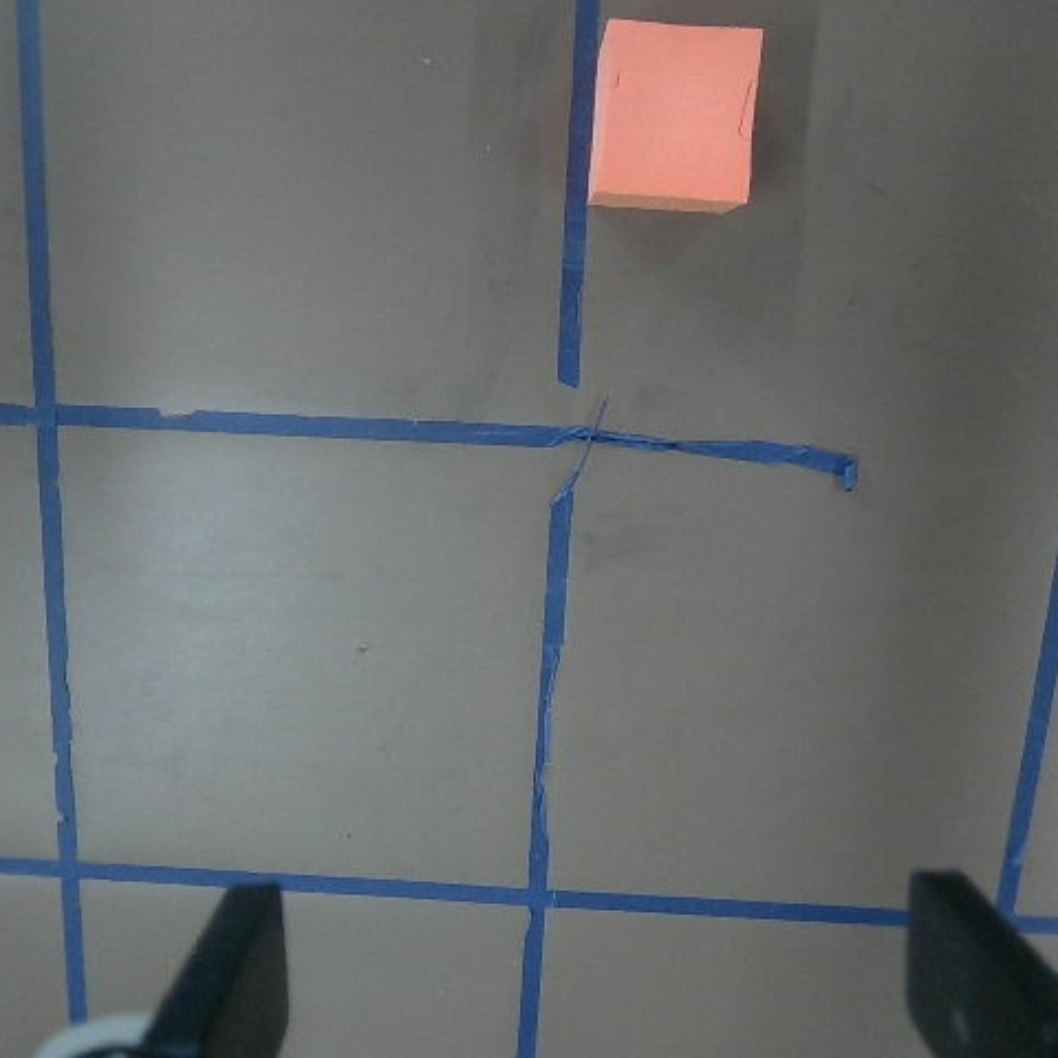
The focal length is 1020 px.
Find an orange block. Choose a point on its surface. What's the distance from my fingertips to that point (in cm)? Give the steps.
Where the fingertips would meet: pixel (589, 900), depth ≈ 16.0 cm
Orange block: pixel (677, 87), depth ≈ 38.5 cm
Ahead = object depth - fingertip depth = 38.5 - 16.0 = 22.5 cm
Right of the fingertips ≈ 5.0 cm
Down from the fingertips ≈ -22.5 cm
Straight-line distance = √(ahead² + right² + down²) = √(22.5² + 5.0² + (-22.5)²) = 32.2 cm
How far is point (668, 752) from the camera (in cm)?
50.6
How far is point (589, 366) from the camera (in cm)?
46.5
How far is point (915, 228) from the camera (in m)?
0.446
